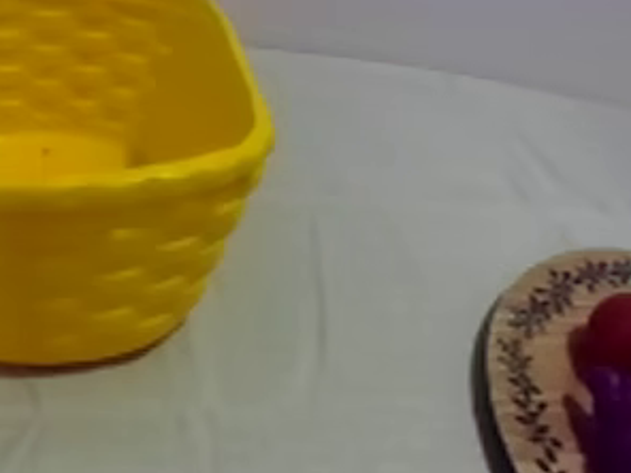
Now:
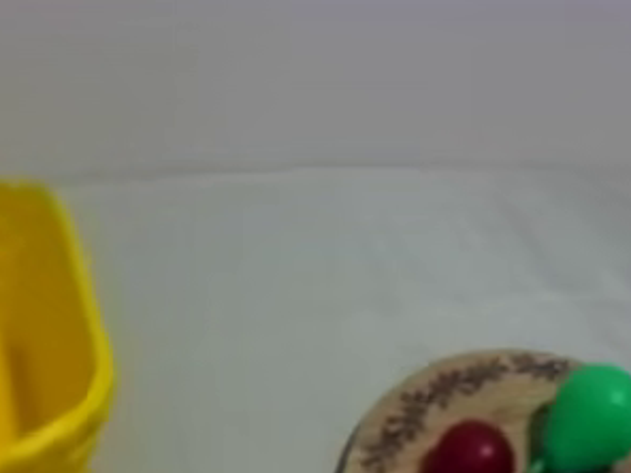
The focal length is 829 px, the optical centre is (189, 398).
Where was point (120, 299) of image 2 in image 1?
hidden
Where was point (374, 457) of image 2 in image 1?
[521, 320]
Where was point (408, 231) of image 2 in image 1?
[552, 143]
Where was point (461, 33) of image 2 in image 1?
out of view
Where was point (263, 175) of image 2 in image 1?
[408, 72]
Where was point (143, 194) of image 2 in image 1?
[286, 67]
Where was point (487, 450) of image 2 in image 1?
out of view
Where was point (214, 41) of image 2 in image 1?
out of view
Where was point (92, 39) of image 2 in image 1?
out of view
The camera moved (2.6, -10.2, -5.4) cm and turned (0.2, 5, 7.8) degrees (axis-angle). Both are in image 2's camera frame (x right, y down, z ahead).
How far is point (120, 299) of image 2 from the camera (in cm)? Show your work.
Match in image 1: hidden, so can't triangulate
Depth by eye ~ 60.8 cm
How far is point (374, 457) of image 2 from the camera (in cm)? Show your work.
Match in image 1: (521, 320)
Lens distortion: too large to triangulate
Depth by eye ~ 50.6 cm
